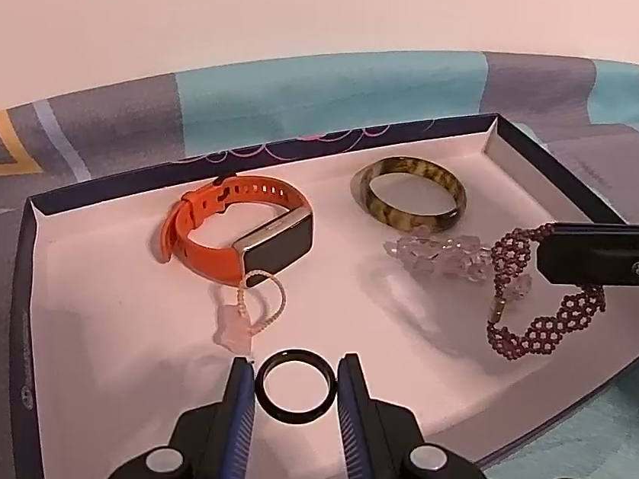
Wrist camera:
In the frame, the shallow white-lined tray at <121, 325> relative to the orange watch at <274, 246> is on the left.
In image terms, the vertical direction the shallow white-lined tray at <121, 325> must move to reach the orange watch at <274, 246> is up.
